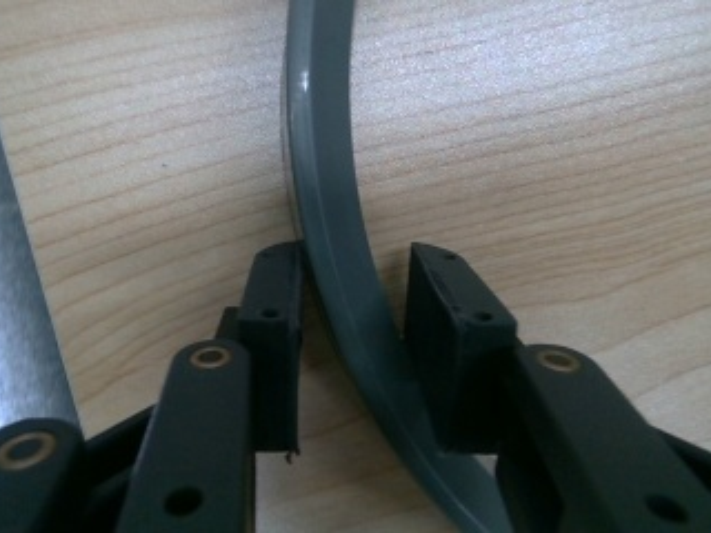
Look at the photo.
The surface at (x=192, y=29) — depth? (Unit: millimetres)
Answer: 103 mm.
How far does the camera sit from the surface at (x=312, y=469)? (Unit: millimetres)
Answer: 119 mm.
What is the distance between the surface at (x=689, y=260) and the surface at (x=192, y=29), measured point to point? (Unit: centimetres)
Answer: 12.6 cm.
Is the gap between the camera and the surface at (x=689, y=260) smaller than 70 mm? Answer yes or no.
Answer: No.
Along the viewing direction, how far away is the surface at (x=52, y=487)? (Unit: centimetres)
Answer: 4.9 cm.
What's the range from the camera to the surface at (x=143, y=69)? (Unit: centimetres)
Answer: 10.3 cm.
